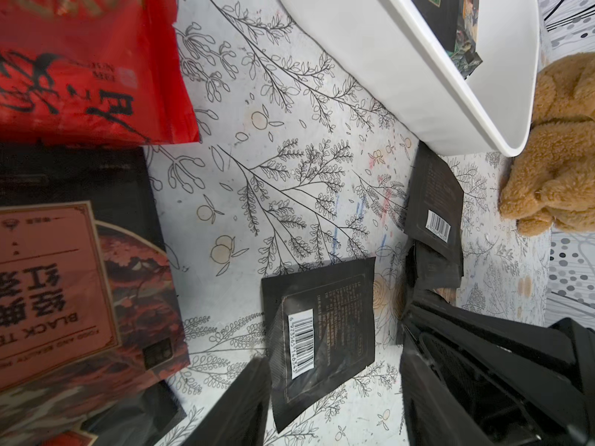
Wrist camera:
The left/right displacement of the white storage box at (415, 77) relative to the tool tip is 5 centimetres right.
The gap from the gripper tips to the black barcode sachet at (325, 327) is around 7 centimetres.
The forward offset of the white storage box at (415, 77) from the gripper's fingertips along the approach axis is 11 centimetres.
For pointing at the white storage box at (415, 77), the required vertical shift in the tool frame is up.
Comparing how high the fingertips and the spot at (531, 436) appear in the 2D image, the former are higher.
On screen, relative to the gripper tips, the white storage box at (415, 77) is higher.
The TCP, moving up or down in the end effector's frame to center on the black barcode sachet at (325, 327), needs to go 4 centimetres down.
